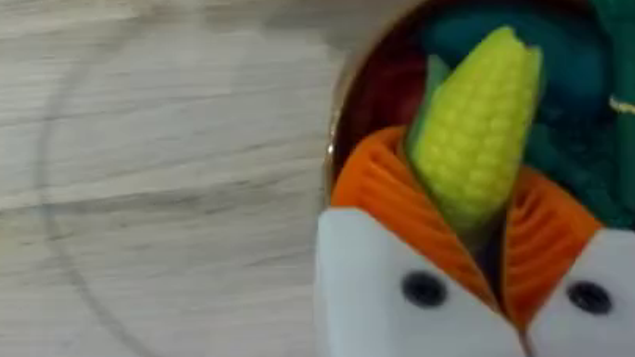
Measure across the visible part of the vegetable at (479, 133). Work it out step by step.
Physical size ≈ 3.3 cm
Endpoints: (418, 112), (523, 149)
Size in the image = sqrt((523 - 418)^2 + (149 - 112)^2) = 111 px
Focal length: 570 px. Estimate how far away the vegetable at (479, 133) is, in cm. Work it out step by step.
Depth = focal length * physical size / size in the image = 570 * 3.3 / 111 = 16.9 cm
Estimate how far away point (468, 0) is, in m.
0.23
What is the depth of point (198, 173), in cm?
31.3
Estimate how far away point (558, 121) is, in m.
0.22
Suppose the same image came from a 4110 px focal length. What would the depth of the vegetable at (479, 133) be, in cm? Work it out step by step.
Depth = focal length * physical size / size in the image = 4110 * 3.3 / 111 = 122.2 cm
